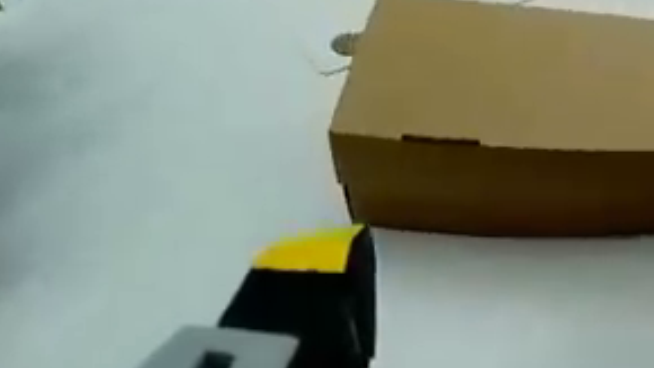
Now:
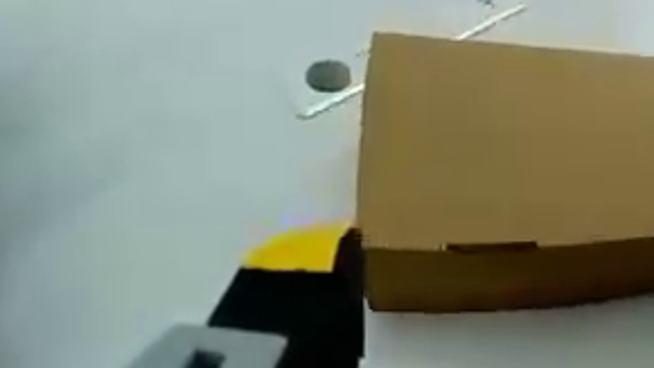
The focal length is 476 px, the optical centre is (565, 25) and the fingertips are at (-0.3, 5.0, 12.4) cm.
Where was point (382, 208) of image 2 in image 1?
[359, 115]
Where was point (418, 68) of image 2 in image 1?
[416, 18]
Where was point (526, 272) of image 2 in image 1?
[496, 185]
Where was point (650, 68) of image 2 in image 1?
[634, 28]
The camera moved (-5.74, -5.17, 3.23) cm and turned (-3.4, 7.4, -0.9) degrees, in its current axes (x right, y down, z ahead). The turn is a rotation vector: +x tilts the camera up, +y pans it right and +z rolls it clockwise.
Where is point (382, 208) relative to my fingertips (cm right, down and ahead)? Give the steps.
Match in image 1: (359, 115)
Lens distortion: too large to triangulate
Estimated depth ≈ 19.0 cm
Right of the camera ≈ -8.2 cm
Down from the camera ≈ 8.2 cm
From the fingertips = (right, down, depth) - fingertips = (-8.2, 8.2, 19.0) - (-0.3, 5.0, 12.4) = (-7.9, 3.2, 6.6) cm
Would the fingertips close on that exact spot? no
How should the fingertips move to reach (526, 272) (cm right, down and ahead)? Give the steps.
Match in image 1: (496, 185)
Lens distortion: too large to triangulate
Estimated depth ≈ 21.5 cm
Right of the camera ≈ -1.9 cm
Down from the camera ≈ 12.3 cm
From the fingertips = (right, down, depth) - fingertips = (-1.9, 12.3, 21.5) - (-0.3, 5.0, 12.4) = (-1.6, 7.3, 9.1) cm
Would the fingertips close on that exact spot? no
